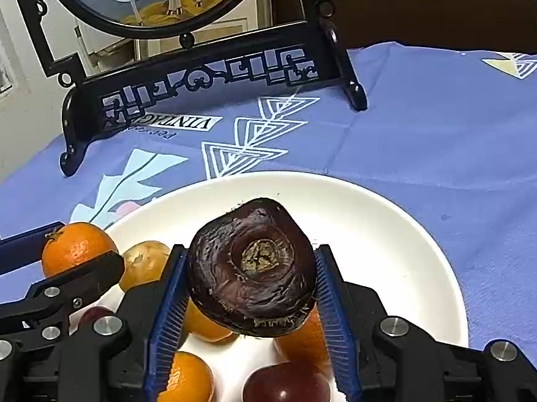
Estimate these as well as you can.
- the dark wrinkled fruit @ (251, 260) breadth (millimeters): 39
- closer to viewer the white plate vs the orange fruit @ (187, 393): orange fruit
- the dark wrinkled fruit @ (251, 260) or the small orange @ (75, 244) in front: dark wrinkled fruit
